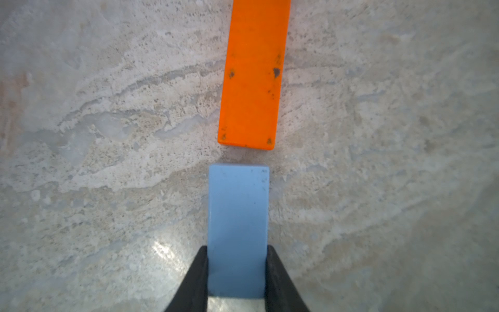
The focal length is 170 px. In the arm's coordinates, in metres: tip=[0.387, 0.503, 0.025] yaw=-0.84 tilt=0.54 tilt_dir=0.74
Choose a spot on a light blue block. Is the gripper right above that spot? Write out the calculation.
Light blue block: at (238, 205)
Where the gripper would land: (239, 255)
Error right in the picture ≈ -0.001 m
Error up in the picture ≈ 0.028 m
Picture right, in the arm's axes = (cos(yaw), sin(yaw)) = (cos(-0.84), sin(-0.84)) = (0.667, -0.745)
Picture up, in the arm's axes = (-sin(yaw), cos(yaw)) = (0.745, 0.667)
Move = error right · picture right + error up · picture up = -0.001 · (0.667, -0.745) + 0.028 · (0.745, 0.667) = (0.020, 0.019) m
Goal = tip + move = (0.387, 0.503) + (0.020, 0.019) = (0.407, 0.522) m
Distance to move = √(0.020² + 0.019²) = 0.028 m
Lined up (within 0.02 m)? 0.028 ≥ 0.02, so no
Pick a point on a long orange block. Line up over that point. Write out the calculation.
Long orange block: at (253, 72)
Where the gripper would land: (239, 255)
Error right in the picture ≈ 0.006 m
Error up in the picture ≈ 0.089 m
Picture right, in the arm's axes = (cos(yaw), sin(yaw)) = (cos(-0.84), sin(-0.84)) = (0.667, -0.745)
Picture up, in the arm's axes = (-sin(yaw), cos(yaw)) = (0.745, 0.667)
Move = error right · picture right + error up · picture up = 0.006 · (0.667, -0.745) + 0.089 · (0.745, 0.667) = (0.070, 0.055) m
Goal = tip + move = (0.387, 0.503) + (0.070, 0.055) = (0.457, 0.558) m
Distance to move = √(0.070² + 0.055²) = 0.089 m
Lined up already (within 0.02 m)? 0.089 ≥ 0.02, so no
